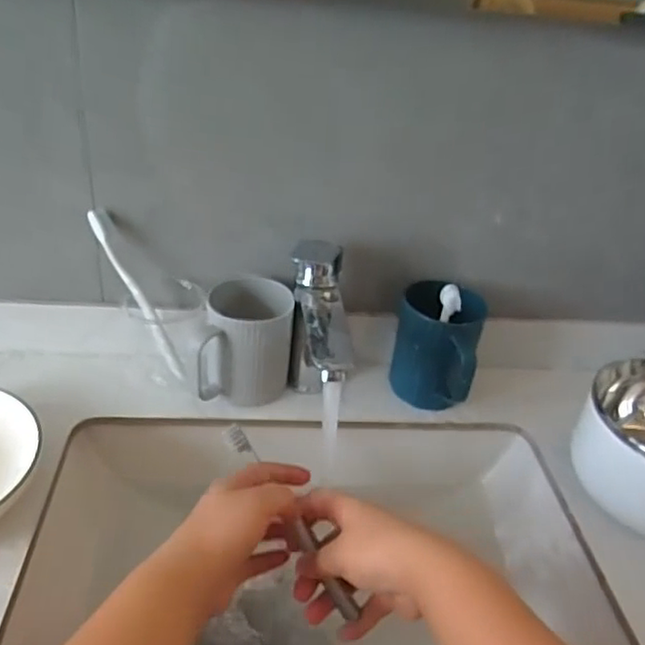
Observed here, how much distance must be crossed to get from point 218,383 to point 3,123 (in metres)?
0.305

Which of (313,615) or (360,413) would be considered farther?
(360,413)

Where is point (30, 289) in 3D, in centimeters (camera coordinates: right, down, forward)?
(-29.6, -3.3, 63.6)

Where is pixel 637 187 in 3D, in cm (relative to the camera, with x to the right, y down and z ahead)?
(32.4, -13.9, 64.6)

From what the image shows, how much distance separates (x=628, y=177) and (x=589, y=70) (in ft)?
0.394

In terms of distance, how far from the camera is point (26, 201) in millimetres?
599

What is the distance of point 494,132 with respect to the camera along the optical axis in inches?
25.06

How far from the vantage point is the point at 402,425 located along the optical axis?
64.3 centimetres

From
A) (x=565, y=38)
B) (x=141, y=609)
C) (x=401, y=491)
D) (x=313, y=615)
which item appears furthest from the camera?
(x=401, y=491)

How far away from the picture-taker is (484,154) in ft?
2.125

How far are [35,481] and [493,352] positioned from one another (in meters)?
0.478

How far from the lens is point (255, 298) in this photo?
2.052 feet

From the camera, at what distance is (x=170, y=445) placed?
642 mm

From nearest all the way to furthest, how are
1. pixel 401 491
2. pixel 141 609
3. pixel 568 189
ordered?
pixel 141 609 < pixel 568 189 < pixel 401 491

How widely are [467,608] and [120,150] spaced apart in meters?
0.481

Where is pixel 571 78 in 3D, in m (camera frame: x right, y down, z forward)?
(0.235, -0.230, 0.592)

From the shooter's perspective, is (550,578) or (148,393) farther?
(148,393)

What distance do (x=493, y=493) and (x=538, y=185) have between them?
0.318m

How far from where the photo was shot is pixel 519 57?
60.5cm

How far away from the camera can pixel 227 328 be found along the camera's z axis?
56.5cm

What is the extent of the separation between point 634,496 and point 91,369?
515 mm

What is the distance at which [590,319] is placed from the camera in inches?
28.08

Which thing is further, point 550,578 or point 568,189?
point 568,189
